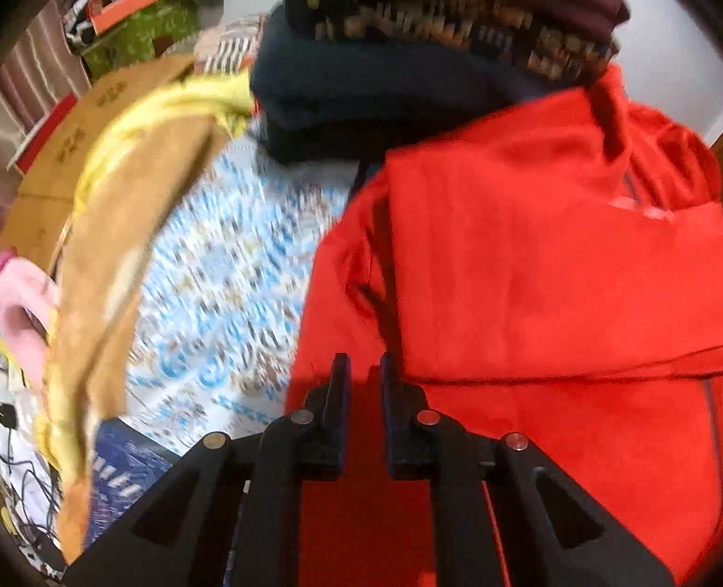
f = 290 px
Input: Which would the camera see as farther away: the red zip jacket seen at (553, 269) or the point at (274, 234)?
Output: The point at (274, 234).
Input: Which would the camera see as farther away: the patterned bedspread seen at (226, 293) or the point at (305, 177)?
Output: The point at (305, 177).
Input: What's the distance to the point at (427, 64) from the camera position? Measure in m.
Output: Around 0.106 meters.
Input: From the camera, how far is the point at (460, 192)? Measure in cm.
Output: Around 10.8 centimeters.
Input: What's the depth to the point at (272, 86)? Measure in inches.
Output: Around 4.9 inches.
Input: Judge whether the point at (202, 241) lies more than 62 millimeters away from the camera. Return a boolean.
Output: True
